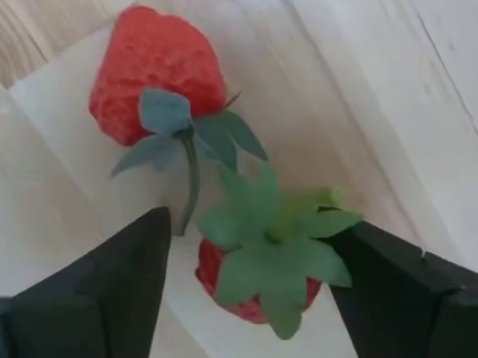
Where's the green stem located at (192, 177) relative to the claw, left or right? Left.
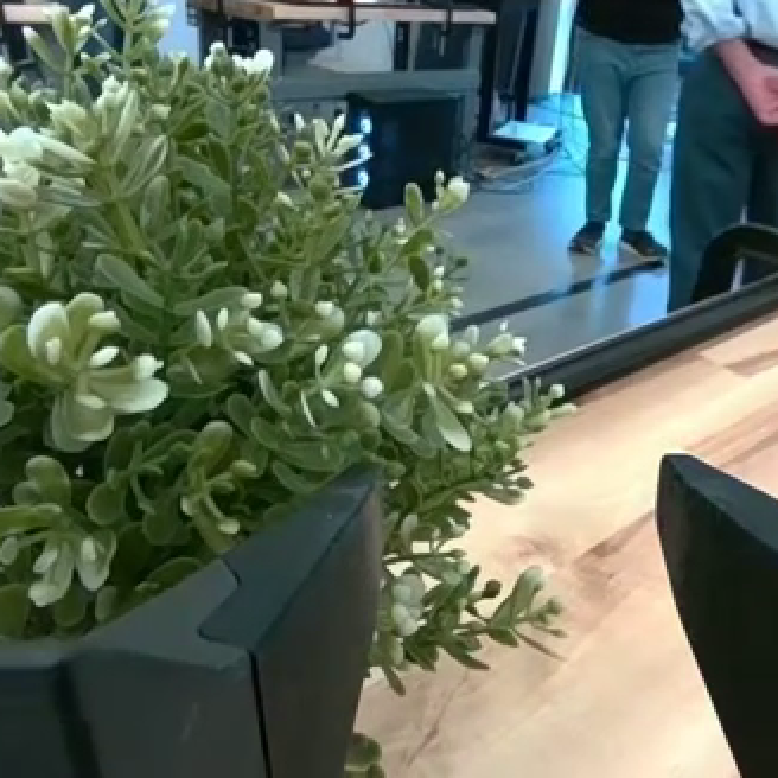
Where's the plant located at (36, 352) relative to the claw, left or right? Left.
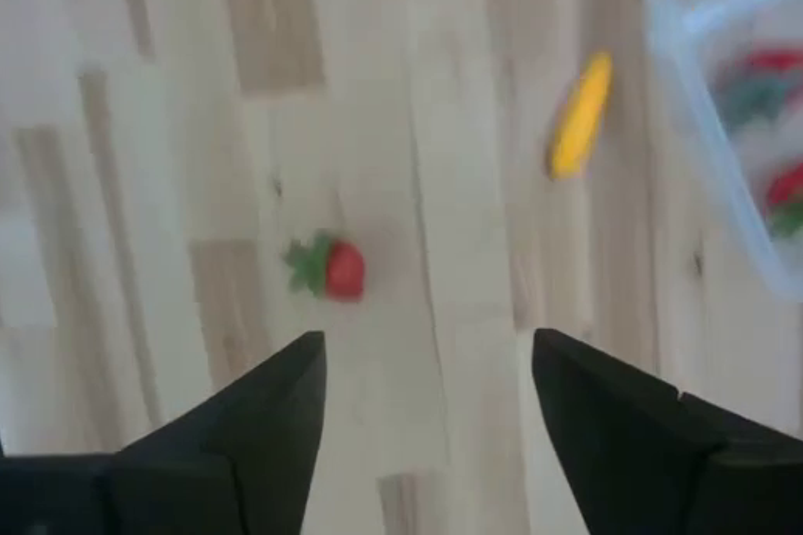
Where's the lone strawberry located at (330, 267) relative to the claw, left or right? Left.
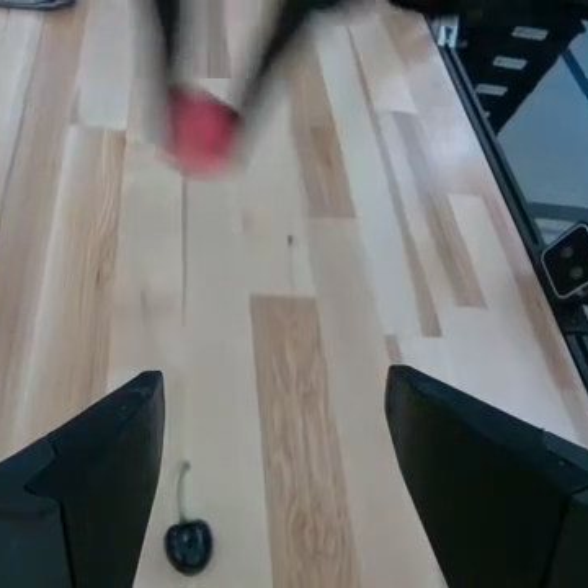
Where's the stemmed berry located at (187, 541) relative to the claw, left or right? Left.
